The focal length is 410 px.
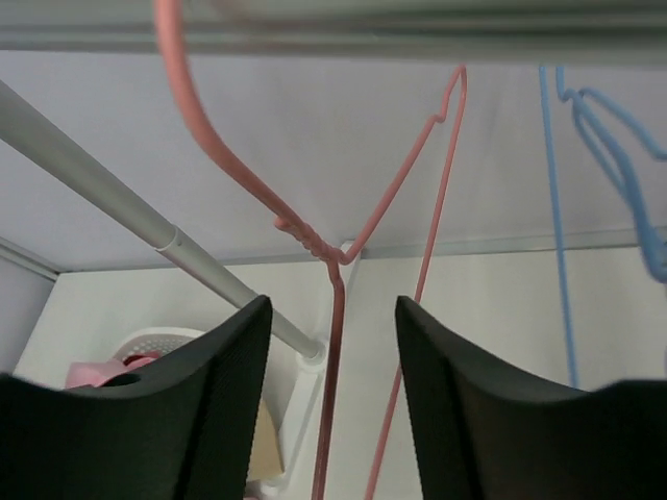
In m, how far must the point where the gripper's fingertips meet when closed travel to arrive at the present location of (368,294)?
0.483

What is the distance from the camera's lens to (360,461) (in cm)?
52.1

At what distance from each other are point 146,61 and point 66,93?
0.118 m

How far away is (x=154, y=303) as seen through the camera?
764 mm

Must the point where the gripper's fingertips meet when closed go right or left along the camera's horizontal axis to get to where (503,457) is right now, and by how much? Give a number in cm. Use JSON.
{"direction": "right", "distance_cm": 2.5}

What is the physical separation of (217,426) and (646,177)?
21.50 inches

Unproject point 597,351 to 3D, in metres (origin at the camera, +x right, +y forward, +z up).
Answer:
(0.317, 0.493, -0.121)

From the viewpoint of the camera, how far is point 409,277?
62.1cm

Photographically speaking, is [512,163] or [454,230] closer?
[512,163]

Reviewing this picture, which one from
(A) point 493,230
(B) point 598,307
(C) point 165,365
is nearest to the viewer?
(C) point 165,365

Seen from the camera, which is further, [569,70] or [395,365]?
[395,365]

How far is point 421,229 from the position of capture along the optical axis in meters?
0.603

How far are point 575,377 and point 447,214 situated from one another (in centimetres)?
25.5

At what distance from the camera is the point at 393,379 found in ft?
1.822

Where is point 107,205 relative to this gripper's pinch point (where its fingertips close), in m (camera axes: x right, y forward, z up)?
(-0.128, 0.078, 0.043)

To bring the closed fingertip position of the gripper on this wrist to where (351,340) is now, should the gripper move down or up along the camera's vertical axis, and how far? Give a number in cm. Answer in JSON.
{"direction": "down", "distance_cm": 11.3}

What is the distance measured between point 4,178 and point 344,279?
20.77 inches

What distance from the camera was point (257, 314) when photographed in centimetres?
12.8

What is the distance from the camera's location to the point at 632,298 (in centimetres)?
50.9

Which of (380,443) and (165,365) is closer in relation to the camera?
(165,365)

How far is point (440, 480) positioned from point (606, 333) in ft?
1.687

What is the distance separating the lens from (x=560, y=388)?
2.93 inches

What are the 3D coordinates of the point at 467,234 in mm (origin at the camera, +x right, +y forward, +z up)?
(191, 602, 26)

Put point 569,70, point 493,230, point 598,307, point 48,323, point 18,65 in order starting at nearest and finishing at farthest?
point 569,70
point 18,65
point 598,307
point 493,230
point 48,323

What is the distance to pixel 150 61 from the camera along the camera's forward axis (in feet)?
1.283

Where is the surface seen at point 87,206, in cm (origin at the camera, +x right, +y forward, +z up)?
(-40.1, 64.4, 7.3)

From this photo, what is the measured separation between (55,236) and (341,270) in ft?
1.788
